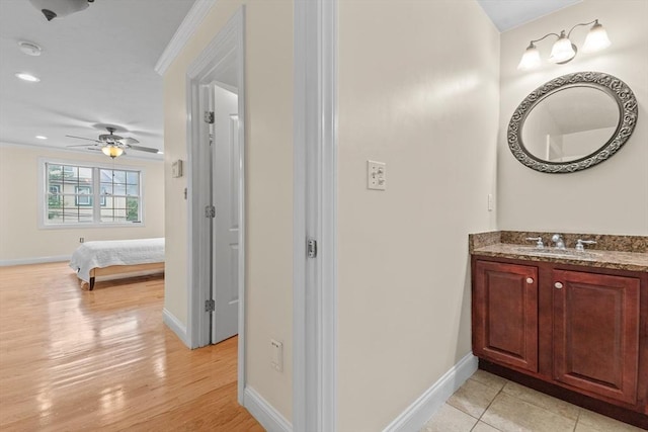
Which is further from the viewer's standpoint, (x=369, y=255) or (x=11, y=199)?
(x=11, y=199)

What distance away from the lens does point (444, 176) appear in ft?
5.26

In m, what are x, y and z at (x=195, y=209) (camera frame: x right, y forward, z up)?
(-0.97, 2.17, 0.05)

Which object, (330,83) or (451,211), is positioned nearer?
(330,83)

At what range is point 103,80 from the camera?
2.98m

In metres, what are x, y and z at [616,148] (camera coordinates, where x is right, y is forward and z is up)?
(1.81, 1.78, 0.42)

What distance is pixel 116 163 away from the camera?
21.9 feet

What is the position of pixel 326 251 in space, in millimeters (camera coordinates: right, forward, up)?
(9, 1015, -125)

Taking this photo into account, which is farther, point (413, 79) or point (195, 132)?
point (195, 132)

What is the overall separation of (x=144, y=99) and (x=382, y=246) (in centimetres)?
369

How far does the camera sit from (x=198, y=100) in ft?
7.18

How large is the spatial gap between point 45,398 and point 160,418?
0.77m

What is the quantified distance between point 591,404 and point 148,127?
5.91 m

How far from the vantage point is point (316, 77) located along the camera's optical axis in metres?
1.01

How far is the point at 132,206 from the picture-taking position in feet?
23.0

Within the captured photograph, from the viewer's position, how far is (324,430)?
3.39ft

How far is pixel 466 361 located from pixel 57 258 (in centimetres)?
776

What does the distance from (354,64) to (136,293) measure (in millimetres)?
4063

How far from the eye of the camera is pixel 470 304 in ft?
6.15

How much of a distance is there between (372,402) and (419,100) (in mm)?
1396

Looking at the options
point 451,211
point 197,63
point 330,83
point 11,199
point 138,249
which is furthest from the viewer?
point 11,199

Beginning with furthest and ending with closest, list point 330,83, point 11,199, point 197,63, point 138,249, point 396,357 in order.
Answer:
point 11,199 > point 138,249 > point 197,63 > point 396,357 > point 330,83

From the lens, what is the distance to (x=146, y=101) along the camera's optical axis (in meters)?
3.57
